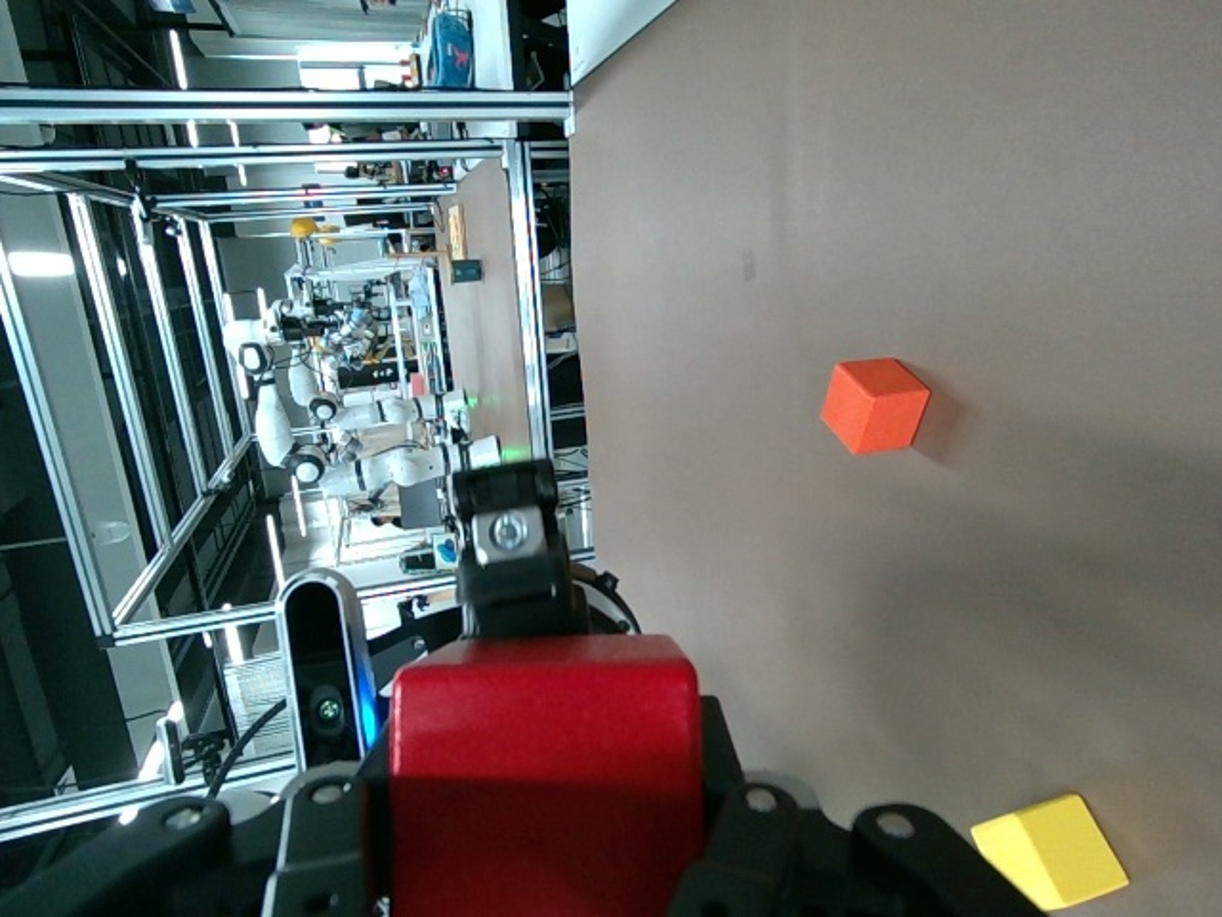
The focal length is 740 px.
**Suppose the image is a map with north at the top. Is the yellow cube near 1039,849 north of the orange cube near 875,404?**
no

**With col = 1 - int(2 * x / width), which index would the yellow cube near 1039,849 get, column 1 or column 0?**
column 0

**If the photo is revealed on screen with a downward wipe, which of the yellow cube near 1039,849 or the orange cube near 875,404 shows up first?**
the orange cube

